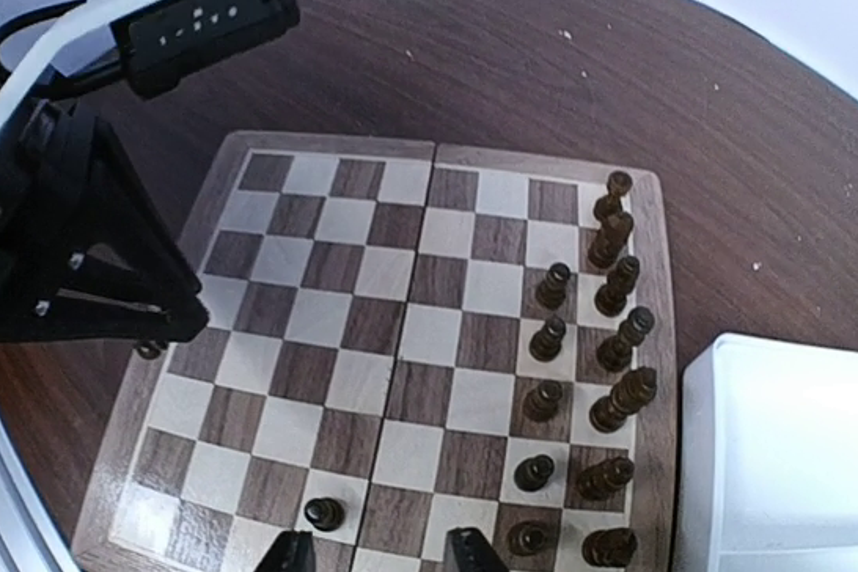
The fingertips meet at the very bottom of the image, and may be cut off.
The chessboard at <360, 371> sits 16.4 centimetres from the gripper's fingertips.
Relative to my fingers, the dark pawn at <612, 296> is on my right.
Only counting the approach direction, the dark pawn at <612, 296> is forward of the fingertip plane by 15.8 centimetres.
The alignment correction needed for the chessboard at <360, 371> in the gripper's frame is 0.7 centimetres to the left and 6.1 centimetres down.
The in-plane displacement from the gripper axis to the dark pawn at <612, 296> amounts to 11.7 centimetres to the right and 2.4 centimetres down.
